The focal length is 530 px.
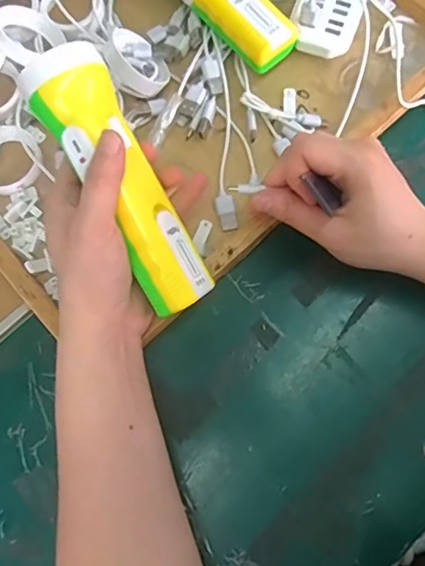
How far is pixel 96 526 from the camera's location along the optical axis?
29.1cm

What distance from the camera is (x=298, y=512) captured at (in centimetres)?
35.6

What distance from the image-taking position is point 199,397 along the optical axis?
37.5cm

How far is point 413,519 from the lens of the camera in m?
0.35

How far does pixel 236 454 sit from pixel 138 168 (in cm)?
20.2

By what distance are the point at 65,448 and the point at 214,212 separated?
0.19 m

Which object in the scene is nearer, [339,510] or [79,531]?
[79,531]

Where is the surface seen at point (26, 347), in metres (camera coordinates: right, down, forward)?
(-0.134, 0.046, 0.388)

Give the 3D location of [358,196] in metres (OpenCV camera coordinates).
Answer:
(0.089, -0.053, 0.322)

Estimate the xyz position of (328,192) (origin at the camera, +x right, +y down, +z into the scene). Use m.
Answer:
(0.073, -0.057, 0.331)

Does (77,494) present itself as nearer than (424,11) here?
Yes

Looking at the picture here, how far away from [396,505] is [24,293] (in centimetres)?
29.1

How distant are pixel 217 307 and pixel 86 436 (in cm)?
13.6

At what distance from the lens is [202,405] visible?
374 millimetres

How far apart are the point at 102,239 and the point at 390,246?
0.588 feet

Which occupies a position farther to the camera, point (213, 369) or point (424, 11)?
point (424, 11)

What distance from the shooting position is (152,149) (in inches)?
16.09

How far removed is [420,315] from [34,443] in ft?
0.94

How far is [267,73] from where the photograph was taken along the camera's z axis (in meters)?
0.42

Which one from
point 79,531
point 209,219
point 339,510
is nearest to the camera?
point 79,531

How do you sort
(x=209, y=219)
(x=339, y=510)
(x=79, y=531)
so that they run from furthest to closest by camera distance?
1. (x=209, y=219)
2. (x=339, y=510)
3. (x=79, y=531)

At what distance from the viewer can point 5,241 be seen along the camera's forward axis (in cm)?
39.7

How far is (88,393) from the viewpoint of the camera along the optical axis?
30.2 centimetres
